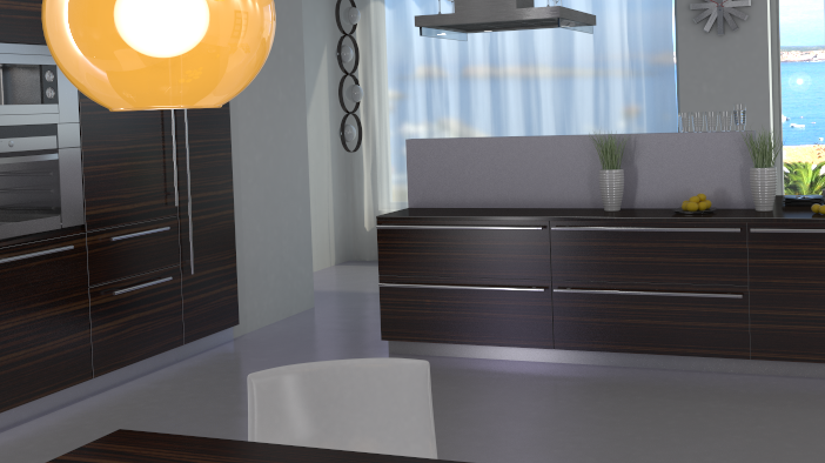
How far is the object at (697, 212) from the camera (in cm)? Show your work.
Opposite edges: (674, 213), (715, 212)
Actual size ≈ 23.1 cm
Size in the image = √((715 − 674)² + (213 − 212)²) = 41 px
Focal length ≈ 1040 px
Distance from the camera = focal length × actual size / size in the image = 1040 × 23.1 / 41 = 586.0 cm
